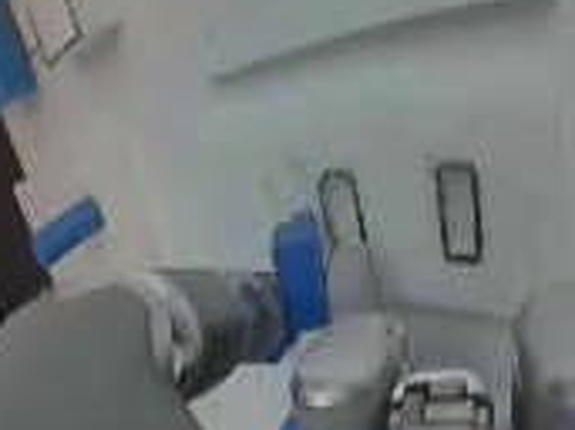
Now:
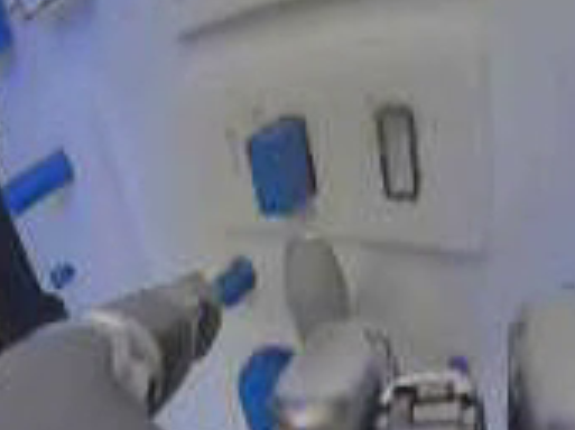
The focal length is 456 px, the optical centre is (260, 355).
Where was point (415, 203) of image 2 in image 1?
[478, 267]
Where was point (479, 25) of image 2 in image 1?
[550, 69]
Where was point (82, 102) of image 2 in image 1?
[111, 149]
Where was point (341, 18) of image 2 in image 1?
[393, 61]
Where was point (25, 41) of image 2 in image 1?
[49, 86]
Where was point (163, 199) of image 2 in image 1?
[199, 252]
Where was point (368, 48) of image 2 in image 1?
[425, 96]
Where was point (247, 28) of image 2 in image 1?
[287, 73]
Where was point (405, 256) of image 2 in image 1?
[464, 320]
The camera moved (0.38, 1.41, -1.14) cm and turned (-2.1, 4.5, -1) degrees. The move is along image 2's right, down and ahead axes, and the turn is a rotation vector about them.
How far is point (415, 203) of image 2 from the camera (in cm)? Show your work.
In image 1: (478, 267)
Lens distortion: too large to triangulate
Estimated depth ≈ 13.0 cm
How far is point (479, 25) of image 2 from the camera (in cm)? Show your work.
In image 1: (550, 69)
Lens distortion: too large to triangulate
Estimated depth ≈ 9.8 cm
